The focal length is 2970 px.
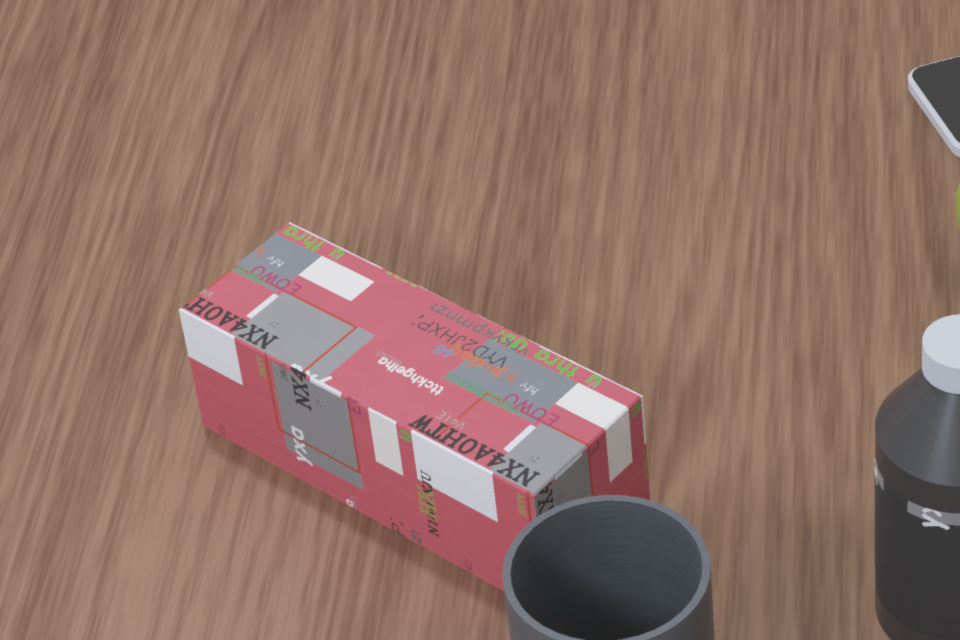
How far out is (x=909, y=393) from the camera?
1123 mm

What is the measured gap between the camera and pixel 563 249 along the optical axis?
1388 mm

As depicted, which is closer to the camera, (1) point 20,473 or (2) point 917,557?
(2) point 917,557

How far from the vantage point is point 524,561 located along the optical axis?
3.639 feet

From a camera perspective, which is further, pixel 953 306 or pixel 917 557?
pixel 953 306

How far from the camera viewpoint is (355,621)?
1.22 metres

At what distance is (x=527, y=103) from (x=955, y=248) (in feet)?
0.77

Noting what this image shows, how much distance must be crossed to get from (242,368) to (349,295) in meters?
0.06

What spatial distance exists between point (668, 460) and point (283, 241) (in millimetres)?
194

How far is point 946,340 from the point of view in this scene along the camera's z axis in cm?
110.7

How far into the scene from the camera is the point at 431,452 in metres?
1.20

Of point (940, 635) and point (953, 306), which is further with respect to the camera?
point (953, 306)

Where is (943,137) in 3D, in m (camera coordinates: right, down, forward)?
(0.222, -0.087, 1.421)

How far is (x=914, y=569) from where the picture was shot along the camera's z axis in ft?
3.77

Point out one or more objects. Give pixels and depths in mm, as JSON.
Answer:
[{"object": "box", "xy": [405, 400], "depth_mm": 1217}]

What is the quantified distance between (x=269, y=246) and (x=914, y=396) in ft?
1.04

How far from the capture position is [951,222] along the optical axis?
4.521ft

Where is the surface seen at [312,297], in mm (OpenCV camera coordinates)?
(-72, -10, 1271)
